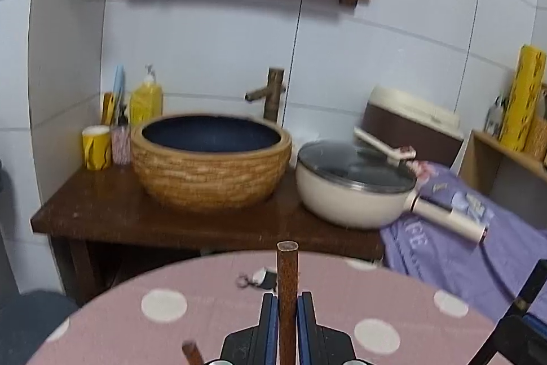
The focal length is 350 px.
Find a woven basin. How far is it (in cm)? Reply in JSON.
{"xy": [191, 161], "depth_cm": 63.5}
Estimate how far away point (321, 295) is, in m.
0.561
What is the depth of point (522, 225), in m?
0.745
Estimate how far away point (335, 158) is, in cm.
78.7
